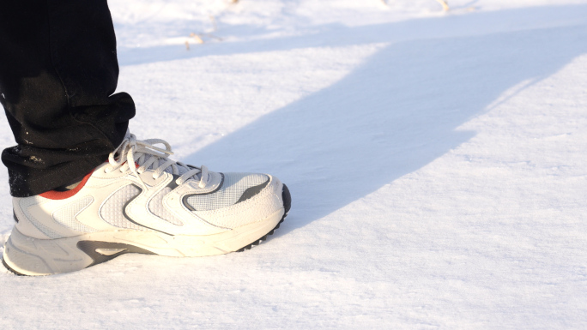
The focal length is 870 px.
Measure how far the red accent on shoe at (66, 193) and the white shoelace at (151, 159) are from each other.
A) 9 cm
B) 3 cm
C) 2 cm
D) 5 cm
A)
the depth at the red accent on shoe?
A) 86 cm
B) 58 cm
A)
